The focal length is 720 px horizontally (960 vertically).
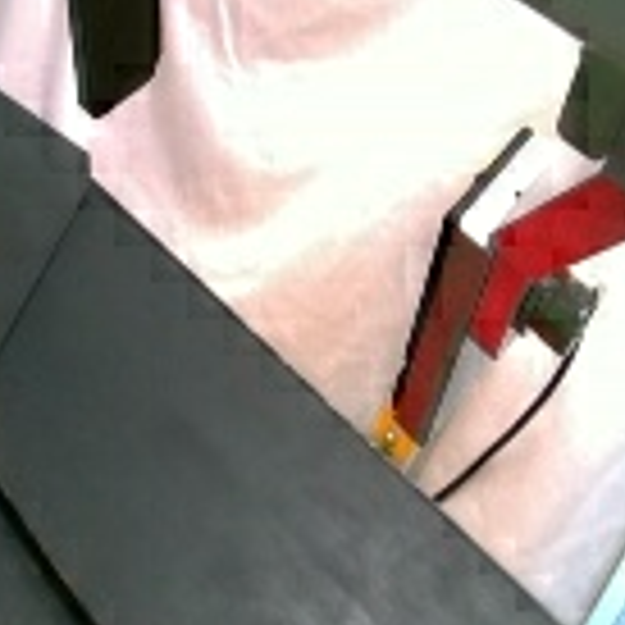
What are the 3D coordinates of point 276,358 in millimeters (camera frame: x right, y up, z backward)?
(-28, -25, -528)

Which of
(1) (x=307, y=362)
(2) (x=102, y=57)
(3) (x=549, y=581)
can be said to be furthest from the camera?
(1) (x=307, y=362)

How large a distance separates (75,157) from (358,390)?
0.285 metres

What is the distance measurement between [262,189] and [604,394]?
0.327 metres

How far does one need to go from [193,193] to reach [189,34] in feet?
0.428

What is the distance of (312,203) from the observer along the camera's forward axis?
675mm

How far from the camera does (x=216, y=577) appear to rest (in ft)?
1.372

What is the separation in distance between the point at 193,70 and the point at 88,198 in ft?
0.628

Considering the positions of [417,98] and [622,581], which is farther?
[417,98]

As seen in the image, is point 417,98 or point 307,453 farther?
point 417,98

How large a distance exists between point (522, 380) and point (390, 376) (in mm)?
102

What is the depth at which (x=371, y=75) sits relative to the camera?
677 mm

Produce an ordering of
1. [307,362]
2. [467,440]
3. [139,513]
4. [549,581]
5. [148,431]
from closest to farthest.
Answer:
1. [139,513]
2. [148,431]
3. [549,581]
4. [467,440]
5. [307,362]

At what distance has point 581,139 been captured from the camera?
0.099 meters

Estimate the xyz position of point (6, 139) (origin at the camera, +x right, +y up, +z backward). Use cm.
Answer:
(-23.4, 10.1, -52.7)

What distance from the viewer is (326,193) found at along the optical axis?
67.2cm

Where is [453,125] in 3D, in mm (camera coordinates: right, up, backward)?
(119, 120, -644)

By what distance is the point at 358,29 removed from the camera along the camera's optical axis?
0.688 metres

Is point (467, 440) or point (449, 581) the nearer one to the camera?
point (449, 581)

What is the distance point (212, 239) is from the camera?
2.309 ft

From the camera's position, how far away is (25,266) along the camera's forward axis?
0.527 meters

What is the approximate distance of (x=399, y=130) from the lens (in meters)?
0.660

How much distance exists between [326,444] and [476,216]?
384 millimetres
